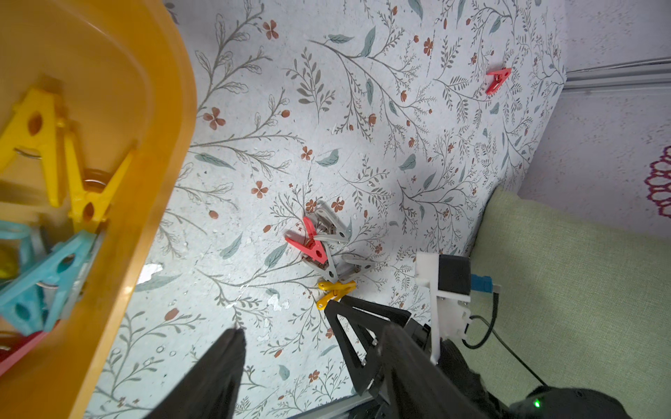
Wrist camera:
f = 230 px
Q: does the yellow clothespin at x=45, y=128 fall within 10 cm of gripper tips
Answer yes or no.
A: No
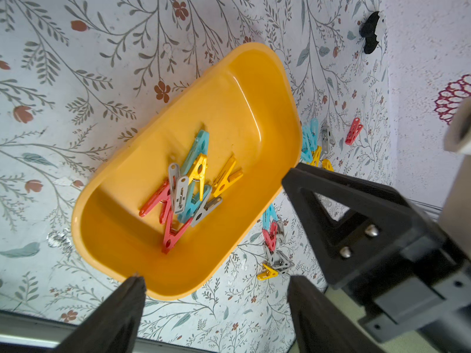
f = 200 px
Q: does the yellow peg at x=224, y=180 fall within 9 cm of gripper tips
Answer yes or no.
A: No
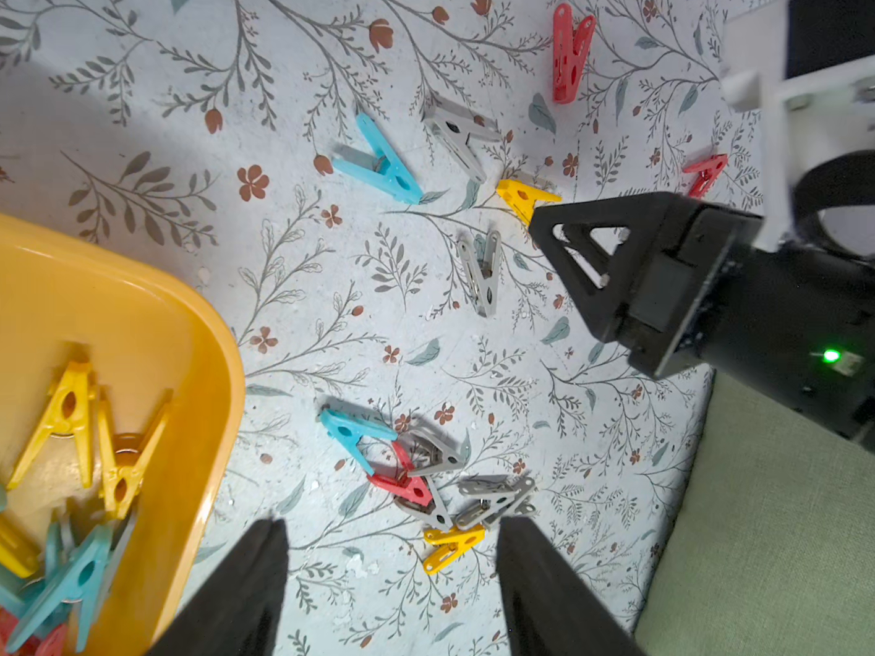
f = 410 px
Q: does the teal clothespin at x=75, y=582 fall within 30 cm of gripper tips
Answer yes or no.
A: Yes
